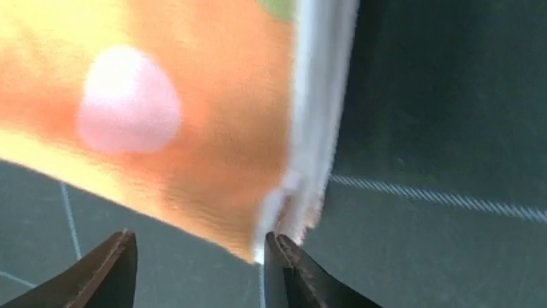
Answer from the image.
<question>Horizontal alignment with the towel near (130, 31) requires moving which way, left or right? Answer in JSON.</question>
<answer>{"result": "left"}</answer>
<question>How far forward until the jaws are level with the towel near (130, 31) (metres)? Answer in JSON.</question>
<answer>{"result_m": 0.067}</answer>
